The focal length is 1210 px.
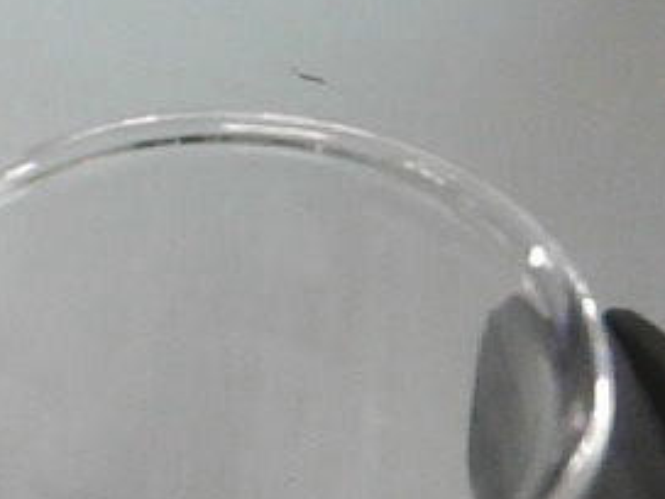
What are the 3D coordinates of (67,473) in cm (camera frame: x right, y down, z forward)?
(-2.6, 2.2, 12.2)

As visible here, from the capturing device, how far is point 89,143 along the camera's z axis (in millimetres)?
129

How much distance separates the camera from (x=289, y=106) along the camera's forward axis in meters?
1.93

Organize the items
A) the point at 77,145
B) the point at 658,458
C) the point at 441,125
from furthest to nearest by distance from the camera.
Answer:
the point at 441,125, the point at 77,145, the point at 658,458

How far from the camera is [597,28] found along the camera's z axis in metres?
2.20

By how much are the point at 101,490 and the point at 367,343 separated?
32 mm

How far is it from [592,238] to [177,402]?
165.6 centimetres

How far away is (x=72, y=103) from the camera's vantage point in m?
1.97

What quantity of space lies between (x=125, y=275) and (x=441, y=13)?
2.16 m

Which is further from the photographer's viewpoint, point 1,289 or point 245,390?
point 245,390

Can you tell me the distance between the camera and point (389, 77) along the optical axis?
206.2cm

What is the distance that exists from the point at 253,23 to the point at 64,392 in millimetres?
2115

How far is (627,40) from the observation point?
2.17m

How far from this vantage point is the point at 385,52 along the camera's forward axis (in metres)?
2.12

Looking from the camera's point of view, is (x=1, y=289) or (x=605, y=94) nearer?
(x=1, y=289)

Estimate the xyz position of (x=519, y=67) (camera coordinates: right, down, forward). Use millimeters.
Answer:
(321, -314, 2090)

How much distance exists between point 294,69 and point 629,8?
655 mm

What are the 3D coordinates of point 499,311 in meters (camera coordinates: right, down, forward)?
(0.016, 0.006, 0.118)

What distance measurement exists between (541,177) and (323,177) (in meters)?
1.76

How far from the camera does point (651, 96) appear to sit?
203.0cm

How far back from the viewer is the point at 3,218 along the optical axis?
0.397 feet

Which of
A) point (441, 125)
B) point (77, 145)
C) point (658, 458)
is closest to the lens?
point (658, 458)

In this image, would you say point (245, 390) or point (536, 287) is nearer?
point (536, 287)
